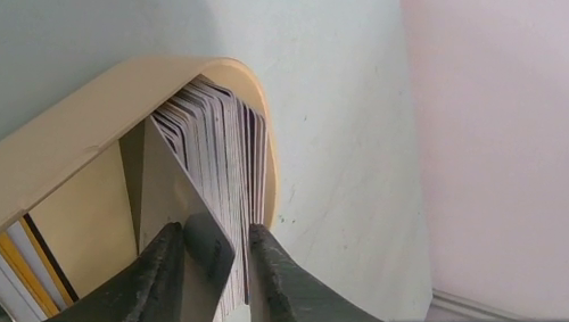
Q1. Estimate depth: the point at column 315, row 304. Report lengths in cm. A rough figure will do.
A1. It's roughly 9 cm from the lens.

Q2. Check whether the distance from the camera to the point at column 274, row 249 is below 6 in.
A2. yes

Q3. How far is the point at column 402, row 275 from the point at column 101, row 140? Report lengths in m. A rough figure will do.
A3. Roughly 0.64 m.

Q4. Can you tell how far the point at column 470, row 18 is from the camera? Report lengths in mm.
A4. Estimated at 460 mm.

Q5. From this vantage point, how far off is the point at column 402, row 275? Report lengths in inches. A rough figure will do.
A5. About 28 in from the camera.

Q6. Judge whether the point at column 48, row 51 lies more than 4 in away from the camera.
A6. yes

